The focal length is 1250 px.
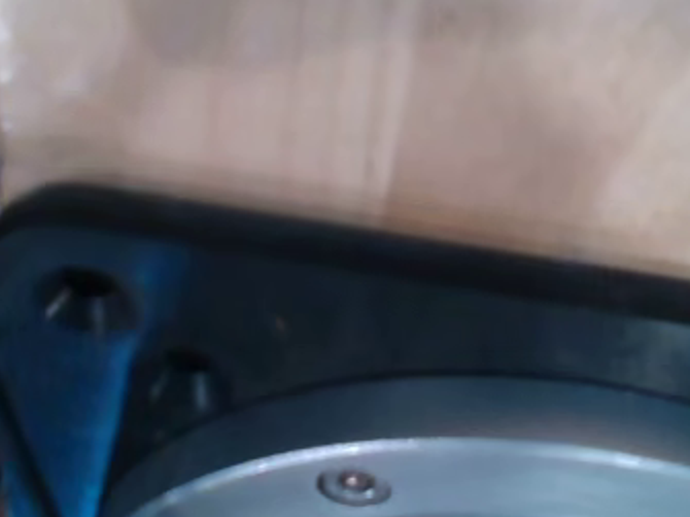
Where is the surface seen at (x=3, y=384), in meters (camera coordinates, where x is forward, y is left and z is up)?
(0.160, 0.044, -0.016)

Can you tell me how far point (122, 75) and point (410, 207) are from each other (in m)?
0.034

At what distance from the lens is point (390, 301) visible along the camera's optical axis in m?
0.141

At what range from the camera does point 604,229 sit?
136 mm

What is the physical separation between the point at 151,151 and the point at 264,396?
3.2cm

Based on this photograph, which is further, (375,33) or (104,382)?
(104,382)

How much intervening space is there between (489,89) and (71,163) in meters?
0.047

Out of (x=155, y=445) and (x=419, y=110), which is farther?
(x=155, y=445)

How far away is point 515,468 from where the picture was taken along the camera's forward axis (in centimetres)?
14.1

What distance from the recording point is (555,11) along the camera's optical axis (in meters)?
0.115

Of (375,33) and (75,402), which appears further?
(75,402)

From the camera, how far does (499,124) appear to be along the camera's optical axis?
0.126m

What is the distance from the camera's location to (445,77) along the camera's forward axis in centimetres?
12.2

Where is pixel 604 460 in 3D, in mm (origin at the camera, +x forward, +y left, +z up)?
(137, -28, -21)

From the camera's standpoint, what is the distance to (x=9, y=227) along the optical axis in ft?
0.463

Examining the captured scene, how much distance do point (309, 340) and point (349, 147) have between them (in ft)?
0.089

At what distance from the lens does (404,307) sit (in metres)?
0.141

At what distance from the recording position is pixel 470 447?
0.454ft

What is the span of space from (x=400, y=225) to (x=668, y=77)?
3.4 centimetres

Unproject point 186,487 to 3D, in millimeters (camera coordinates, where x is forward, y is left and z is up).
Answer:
(150, 19, -27)
